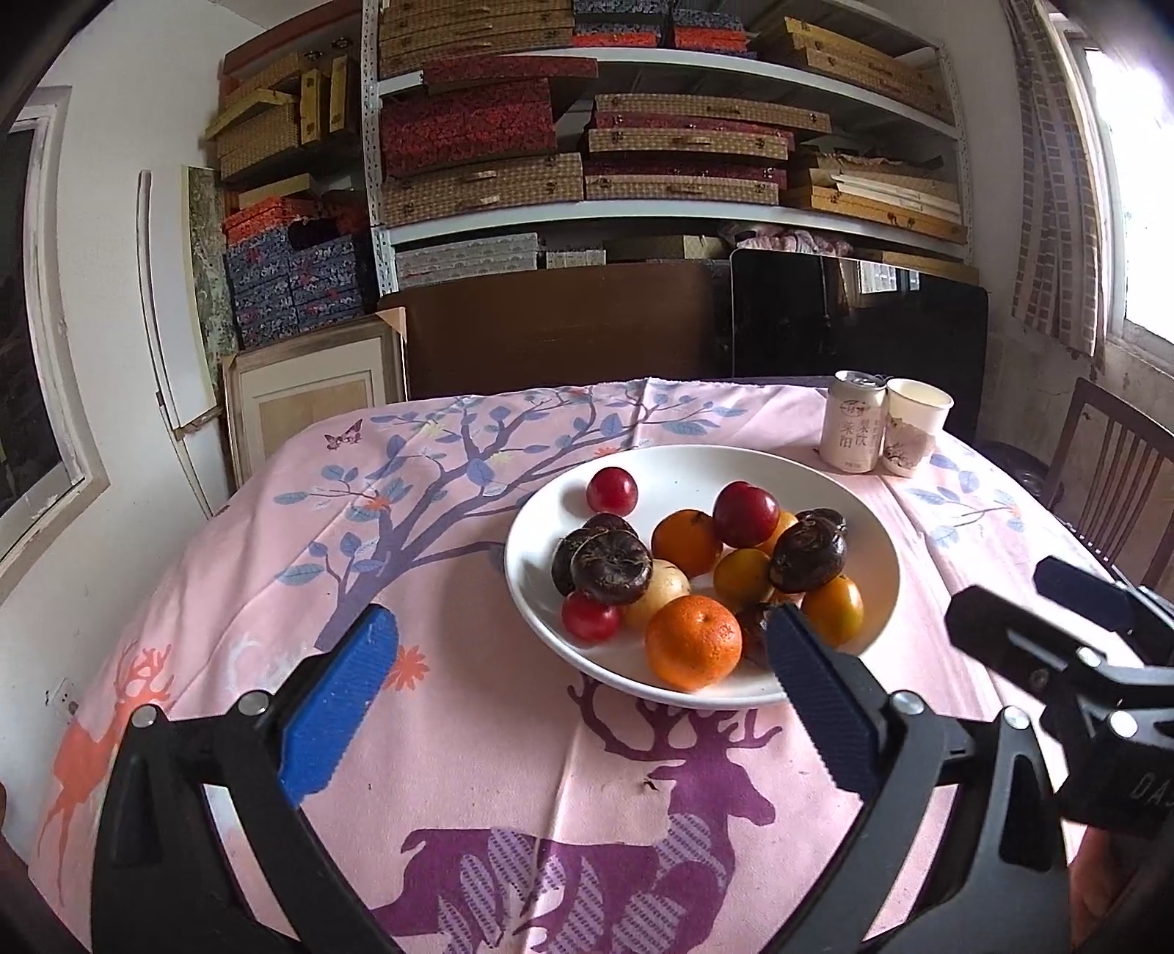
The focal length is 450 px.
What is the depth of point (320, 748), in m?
0.065
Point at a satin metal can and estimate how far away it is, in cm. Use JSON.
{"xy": [853, 429], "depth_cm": 36.3}
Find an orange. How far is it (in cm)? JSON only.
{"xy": [691, 644], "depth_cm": 18.7}
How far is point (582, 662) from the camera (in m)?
0.192
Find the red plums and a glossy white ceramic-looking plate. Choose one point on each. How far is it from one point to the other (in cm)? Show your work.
Red plums: pixel (744, 514), depth ≈ 24.4 cm
Glossy white ceramic-looking plate: pixel (872, 544), depth ≈ 25.7 cm
Offset across the image ≈ 10.6 cm
Depth offset = 25.7 - 24.4 = 1.3 cm
Straight-line distance = √(offset across the image² + depth offset²) = √(10.6² + 1.3²) = 10.7 cm
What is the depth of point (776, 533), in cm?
25.8
